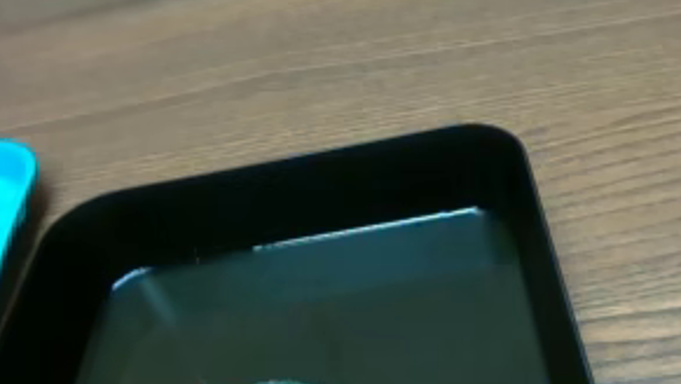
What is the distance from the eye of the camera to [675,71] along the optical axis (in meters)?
0.36

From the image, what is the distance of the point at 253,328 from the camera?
0.29 meters

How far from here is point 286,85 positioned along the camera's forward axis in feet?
1.47

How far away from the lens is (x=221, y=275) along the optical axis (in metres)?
0.32

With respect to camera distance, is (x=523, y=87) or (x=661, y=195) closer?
(x=661, y=195)

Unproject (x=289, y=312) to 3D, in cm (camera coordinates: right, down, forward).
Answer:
(-1.9, 4.6, 29.2)

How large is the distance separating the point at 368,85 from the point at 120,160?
0.457 feet

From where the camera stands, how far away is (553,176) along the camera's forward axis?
0.32 meters

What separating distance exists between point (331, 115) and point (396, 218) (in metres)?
0.11

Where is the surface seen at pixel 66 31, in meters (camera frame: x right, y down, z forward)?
(-0.198, -0.117, 0.592)

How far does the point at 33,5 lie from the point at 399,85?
0.34 metres

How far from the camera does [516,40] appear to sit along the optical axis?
426 millimetres

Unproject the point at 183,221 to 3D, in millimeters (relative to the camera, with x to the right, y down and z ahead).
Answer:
(-63, 12, 320)

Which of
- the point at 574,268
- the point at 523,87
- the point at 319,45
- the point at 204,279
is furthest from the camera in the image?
the point at 319,45

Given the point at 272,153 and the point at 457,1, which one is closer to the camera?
the point at 272,153

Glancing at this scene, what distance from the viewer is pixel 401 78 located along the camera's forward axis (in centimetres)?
42.2

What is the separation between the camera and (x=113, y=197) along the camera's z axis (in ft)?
1.04

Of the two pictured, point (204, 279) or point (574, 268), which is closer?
point (574, 268)

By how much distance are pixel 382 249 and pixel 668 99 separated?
160 mm

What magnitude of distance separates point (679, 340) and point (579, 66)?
0.19 m

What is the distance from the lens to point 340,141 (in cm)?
38.8

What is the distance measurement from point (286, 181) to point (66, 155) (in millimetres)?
186

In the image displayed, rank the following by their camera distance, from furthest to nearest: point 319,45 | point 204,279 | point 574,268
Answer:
point 319,45
point 204,279
point 574,268
